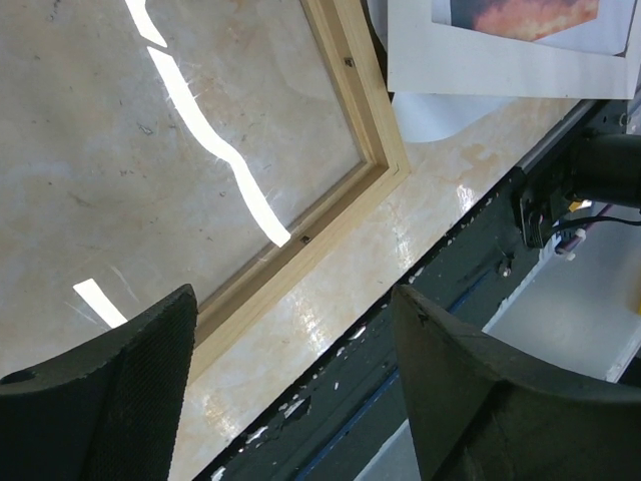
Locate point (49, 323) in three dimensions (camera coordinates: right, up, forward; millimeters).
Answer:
(-112, -34, 171)

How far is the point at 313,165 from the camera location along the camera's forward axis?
23.6 cm

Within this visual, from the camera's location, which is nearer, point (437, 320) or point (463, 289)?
point (437, 320)

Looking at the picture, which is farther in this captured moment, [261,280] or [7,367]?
[261,280]

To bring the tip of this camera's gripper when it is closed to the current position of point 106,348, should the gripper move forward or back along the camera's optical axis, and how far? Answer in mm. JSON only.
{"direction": "back", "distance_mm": 61}

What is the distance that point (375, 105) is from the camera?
23.8 cm

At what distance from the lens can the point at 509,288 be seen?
1.364ft

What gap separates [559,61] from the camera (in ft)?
1.186

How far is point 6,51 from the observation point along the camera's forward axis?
0.139 meters

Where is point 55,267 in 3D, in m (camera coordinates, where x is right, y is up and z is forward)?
(-0.107, -0.011, 0.167)

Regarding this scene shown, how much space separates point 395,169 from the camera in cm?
26.3

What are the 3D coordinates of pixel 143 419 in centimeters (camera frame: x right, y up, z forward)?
(-4.0, -4.0, 9.4)

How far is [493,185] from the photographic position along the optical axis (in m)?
0.361

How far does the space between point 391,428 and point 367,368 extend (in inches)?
2.91

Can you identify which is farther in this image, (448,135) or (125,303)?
(448,135)

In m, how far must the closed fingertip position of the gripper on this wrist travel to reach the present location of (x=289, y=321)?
0.113

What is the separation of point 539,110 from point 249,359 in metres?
0.312

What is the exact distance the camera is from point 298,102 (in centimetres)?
21.9

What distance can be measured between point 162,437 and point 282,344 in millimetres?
153

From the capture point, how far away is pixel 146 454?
0.096 metres

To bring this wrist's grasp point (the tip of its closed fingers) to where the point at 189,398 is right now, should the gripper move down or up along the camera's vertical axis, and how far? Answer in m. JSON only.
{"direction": "down", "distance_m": 0.065}

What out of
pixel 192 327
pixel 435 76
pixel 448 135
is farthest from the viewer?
pixel 448 135

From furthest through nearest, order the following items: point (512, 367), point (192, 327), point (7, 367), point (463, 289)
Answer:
point (463, 289) → point (7, 367) → point (192, 327) → point (512, 367)

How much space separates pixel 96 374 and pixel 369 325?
0.245 meters

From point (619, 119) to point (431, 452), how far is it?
482mm

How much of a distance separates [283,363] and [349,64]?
0.175m

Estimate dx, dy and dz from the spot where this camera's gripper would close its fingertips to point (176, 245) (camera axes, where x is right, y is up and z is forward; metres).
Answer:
(-0.058, 0.017, 0.049)
